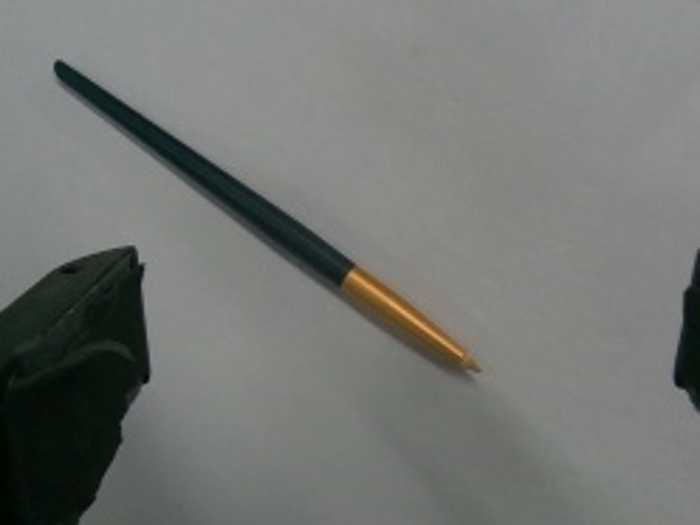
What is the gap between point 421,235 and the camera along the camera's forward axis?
0.169 metres

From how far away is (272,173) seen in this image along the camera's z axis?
0.572 ft

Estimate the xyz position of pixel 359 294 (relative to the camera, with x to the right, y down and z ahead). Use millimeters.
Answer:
(3, 8, 158)

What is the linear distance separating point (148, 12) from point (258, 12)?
0.114ft

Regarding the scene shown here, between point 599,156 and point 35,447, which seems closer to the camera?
point 35,447

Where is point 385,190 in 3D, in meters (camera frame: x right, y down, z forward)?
(0.010, -0.020, 0.173)

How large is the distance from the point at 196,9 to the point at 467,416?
0.481 feet

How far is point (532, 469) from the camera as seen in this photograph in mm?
150

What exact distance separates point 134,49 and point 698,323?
0.170 m

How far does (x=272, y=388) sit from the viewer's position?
15.6cm

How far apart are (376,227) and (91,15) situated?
0.114m

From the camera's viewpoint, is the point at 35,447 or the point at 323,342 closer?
the point at 35,447

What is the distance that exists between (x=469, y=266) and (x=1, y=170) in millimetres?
136

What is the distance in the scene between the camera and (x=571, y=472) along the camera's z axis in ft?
0.492

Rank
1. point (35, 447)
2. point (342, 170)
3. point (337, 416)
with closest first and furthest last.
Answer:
1. point (35, 447)
2. point (337, 416)
3. point (342, 170)

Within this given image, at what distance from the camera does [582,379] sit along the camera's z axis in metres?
0.157

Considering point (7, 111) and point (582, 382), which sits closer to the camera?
point (582, 382)

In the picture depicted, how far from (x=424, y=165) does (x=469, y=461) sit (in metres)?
0.081

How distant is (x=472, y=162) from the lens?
0.575 feet

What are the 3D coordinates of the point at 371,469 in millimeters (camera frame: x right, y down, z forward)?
(5, 50, 150)

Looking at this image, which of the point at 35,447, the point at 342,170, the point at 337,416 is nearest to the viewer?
the point at 35,447

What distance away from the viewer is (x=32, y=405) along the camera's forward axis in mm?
64

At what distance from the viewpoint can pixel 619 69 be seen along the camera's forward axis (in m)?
0.185
